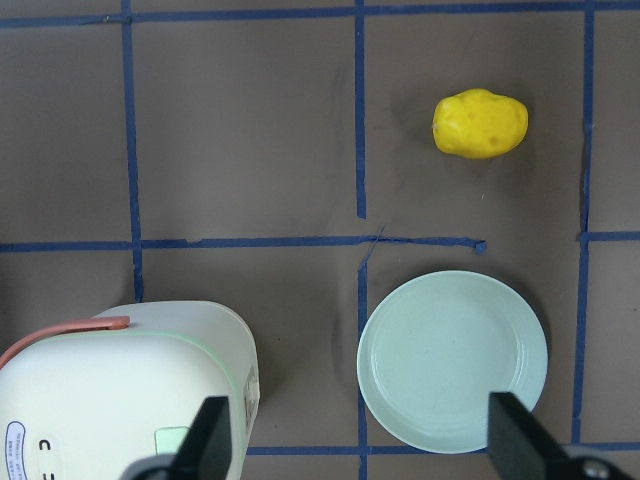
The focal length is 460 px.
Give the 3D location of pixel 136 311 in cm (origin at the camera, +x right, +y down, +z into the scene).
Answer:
(-17.9, 7.0, 43.5)

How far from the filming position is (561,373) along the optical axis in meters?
0.507

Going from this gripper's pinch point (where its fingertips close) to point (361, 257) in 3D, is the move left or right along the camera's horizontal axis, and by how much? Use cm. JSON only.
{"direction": "right", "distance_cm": 2.7}

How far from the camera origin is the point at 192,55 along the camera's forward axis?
18.95 inches

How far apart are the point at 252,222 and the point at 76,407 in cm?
23.9

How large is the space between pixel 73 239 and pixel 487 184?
45.0 cm

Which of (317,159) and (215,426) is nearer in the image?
(215,426)

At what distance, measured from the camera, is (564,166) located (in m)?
0.485

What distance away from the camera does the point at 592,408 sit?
0.510 meters

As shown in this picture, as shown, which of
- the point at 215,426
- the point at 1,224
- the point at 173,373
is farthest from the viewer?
the point at 1,224

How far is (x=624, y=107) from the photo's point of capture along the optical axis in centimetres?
47.8

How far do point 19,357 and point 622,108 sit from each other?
59.6 cm

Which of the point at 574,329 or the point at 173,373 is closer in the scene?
the point at 173,373

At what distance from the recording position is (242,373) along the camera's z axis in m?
0.389

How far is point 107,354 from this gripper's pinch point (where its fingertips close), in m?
0.246

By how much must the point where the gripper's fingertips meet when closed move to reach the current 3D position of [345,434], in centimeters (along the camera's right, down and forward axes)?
(1.1, 16.2, 35.9)

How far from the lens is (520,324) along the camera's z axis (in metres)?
0.488

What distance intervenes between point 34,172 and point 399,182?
0.392 m

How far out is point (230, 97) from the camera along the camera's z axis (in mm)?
485

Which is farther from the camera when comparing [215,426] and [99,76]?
[99,76]

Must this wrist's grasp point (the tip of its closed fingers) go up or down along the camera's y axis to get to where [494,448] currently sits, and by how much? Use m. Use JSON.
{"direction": "down", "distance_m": 0.024}

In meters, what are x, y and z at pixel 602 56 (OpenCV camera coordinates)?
(0.285, -0.186, 0.473)

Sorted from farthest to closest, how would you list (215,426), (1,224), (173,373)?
(1,224) → (173,373) → (215,426)

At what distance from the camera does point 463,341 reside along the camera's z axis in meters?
0.497

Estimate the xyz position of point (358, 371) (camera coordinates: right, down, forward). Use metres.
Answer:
(0.034, 0.141, 0.484)

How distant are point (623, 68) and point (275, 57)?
36.0 cm

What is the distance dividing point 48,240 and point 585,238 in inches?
22.84
